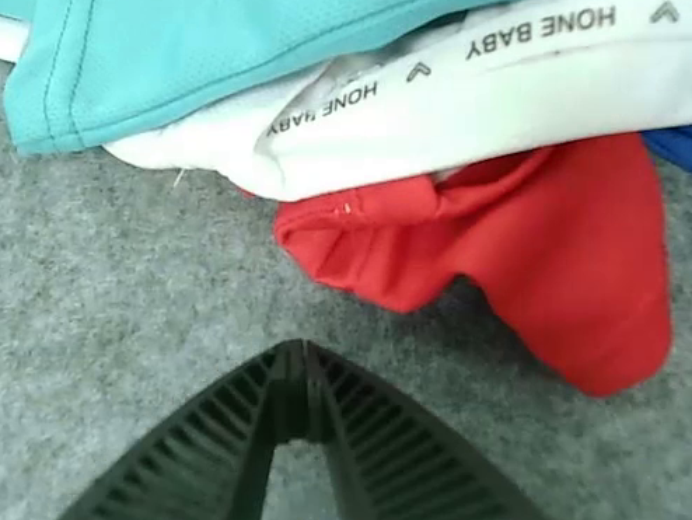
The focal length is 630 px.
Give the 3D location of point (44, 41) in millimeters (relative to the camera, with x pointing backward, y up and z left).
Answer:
(-159, 55, 76)

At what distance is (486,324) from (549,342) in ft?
0.070

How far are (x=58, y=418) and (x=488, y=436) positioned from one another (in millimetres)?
101

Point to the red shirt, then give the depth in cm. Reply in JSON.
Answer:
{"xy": [524, 250], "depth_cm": 12.9}

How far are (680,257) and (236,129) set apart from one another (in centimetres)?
11.2

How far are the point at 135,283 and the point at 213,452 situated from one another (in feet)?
0.236

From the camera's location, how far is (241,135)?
0.443ft

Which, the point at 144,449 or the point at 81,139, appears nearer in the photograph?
the point at 144,449

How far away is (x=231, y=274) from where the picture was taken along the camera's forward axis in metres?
0.158

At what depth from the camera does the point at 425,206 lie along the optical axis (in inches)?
5.06

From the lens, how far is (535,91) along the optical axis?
12.1 centimetres

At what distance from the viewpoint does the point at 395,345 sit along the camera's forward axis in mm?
153

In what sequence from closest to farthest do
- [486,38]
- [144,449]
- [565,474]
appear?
1. [144,449]
2. [486,38]
3. [565,474]

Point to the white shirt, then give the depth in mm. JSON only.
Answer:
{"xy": [496, 96], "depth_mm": 122}

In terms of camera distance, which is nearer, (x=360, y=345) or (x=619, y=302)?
(x=619, y=302)

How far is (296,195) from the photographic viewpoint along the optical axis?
0.137 m

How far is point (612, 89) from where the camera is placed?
12.0cm

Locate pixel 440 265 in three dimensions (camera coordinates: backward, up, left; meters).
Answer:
(-0.132, -0.001, -0.020)

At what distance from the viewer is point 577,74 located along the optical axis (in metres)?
0.119
